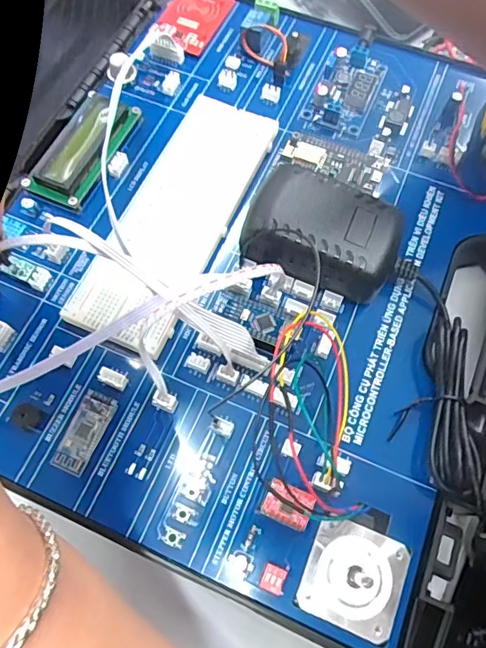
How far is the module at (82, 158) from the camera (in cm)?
29.1
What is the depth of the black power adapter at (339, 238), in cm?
26.0
